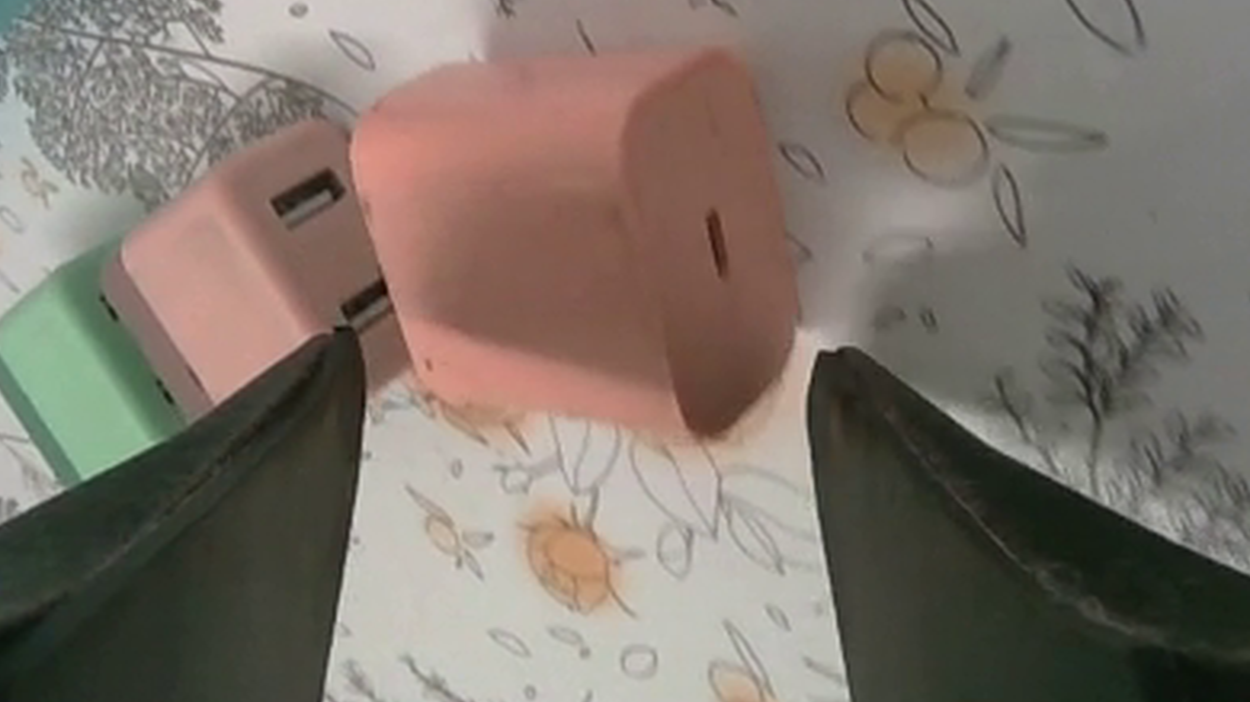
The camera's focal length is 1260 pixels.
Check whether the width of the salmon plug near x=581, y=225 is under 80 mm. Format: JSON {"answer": true}
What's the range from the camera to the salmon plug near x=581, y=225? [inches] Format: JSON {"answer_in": 5.2}
